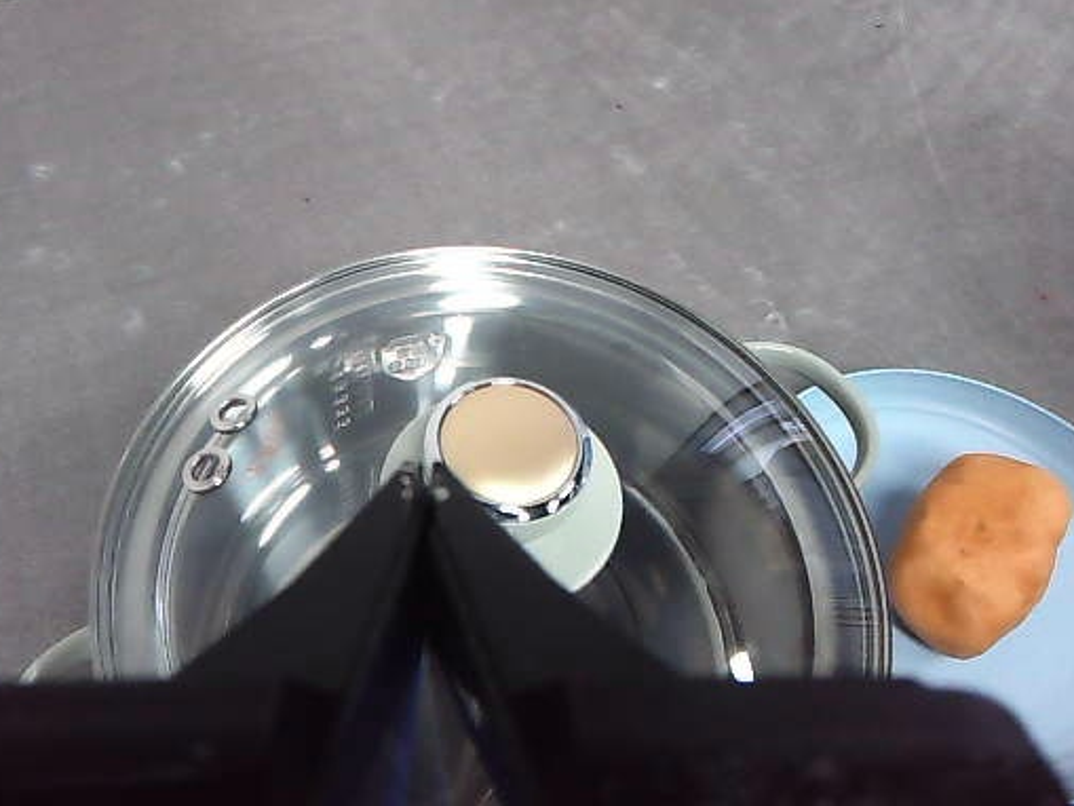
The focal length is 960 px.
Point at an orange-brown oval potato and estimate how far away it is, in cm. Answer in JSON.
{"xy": [971, 568], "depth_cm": 38.8}
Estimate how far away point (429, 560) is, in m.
0.111
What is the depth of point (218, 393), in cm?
34.0
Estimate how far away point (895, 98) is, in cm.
67.4
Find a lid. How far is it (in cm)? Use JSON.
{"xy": [621, 435], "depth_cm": 35.6}
